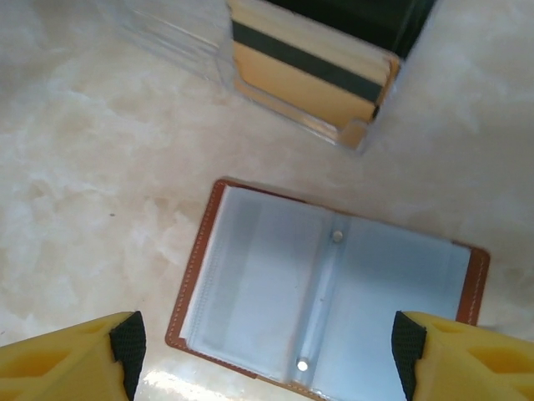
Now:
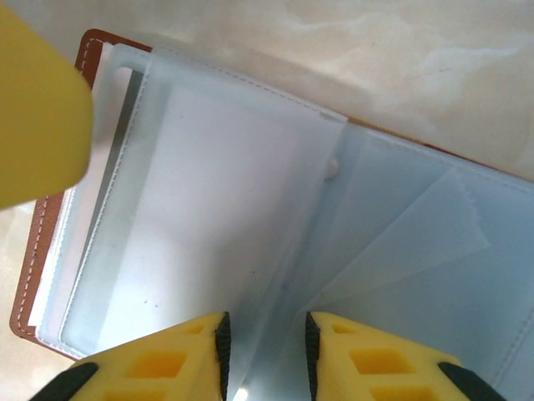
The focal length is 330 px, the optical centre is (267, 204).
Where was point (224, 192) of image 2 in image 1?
[294, 261]
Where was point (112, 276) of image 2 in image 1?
[228, 301]
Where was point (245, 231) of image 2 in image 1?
[302, 281]
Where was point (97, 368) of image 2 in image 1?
on the gripper
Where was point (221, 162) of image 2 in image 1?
[293, 246]
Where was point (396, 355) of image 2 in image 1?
on the gripper
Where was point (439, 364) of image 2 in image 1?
on the gripper
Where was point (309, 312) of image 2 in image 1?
on the gripper
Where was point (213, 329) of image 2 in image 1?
on the gripper
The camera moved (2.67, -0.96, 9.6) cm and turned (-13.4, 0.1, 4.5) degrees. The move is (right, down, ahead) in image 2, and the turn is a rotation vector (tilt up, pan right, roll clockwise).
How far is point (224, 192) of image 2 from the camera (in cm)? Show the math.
Same point in image 1: (294, 261)
Lens distortion: small
Without the rotation = (294, 261) rotated by (13.4, -0.1, -4.5) degrees = (294, 181)
Shift in x = 294 - 224 = 70 px
Pixels from centre = 294 - 267 = 27 px
Depth = (focal length × move right - pixels from centre × move ahead) / shift = (330 × 2.67 - 27 × 9.6) / 70 = (881.1 - 259.2) / 70 = 621.9 / 70 = 8.9 cm
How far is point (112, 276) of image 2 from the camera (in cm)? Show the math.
Same point in image 1: (228, 301)
Lens distortion: small
Without the rotation = (228, 301) rotated by (13.4, -0.1, -4.5) degrees = (233, 224)
Shift in x = 233 - 112 = 121 px
Pixels from centre = 233 - 267 = -34 px
Depth = (focal length × move right - pixels from centre × move ahead) / shift = (330 × 2.67 - (-34) × 9.6) / 121 = (881.1 - (-326.4)) / 121 = 1207.5 / 121 = 10.0 cm
